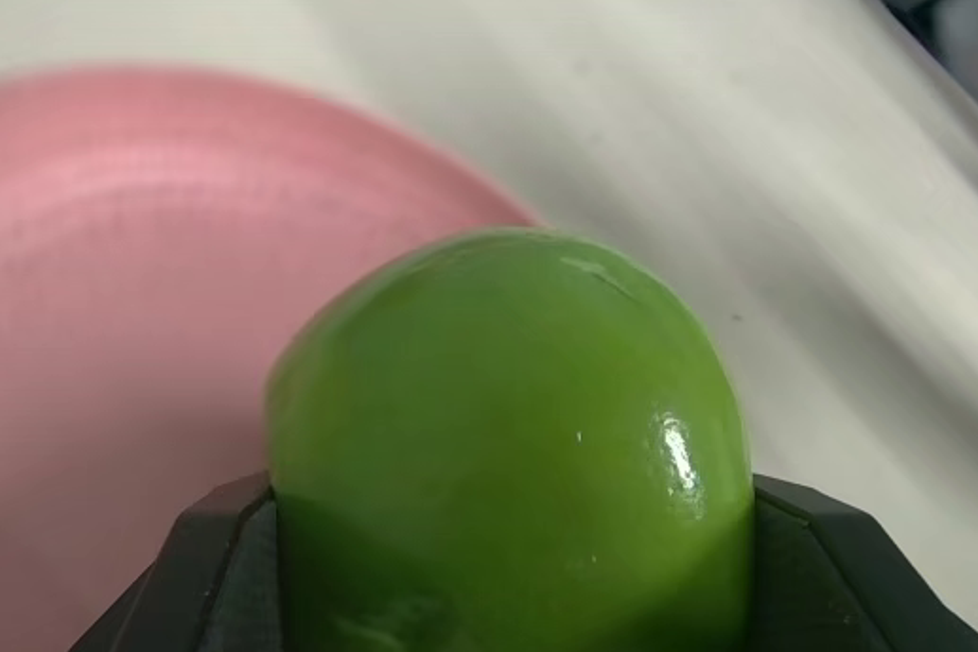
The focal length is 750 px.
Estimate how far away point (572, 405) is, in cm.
8.0
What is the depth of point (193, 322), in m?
0.175
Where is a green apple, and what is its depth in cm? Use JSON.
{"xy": [513, 482], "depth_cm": 7.9}
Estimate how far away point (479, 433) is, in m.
0.081
